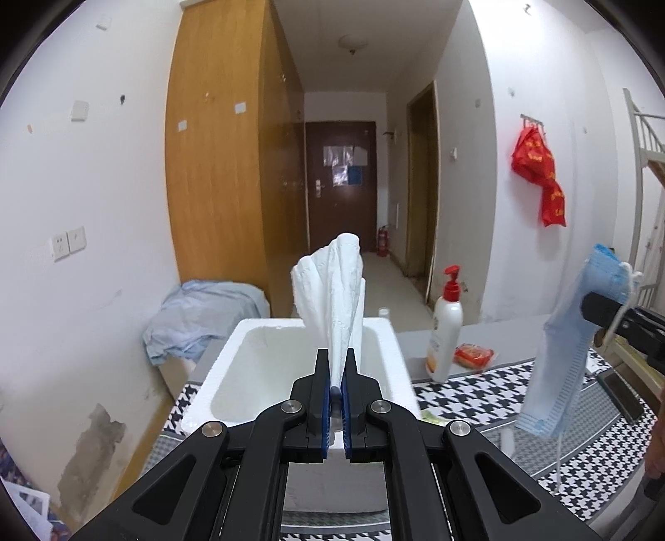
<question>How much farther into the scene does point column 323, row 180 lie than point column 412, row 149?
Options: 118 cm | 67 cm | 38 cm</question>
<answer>118 cm</answer>
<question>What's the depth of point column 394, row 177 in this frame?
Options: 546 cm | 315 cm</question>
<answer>315 cm</answer>
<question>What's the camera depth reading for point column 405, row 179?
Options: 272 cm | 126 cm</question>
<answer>272 cm</answer>
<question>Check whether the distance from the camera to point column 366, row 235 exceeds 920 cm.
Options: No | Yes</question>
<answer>No</answer>
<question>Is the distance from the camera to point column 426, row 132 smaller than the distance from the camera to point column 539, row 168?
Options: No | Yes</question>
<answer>No</answer>
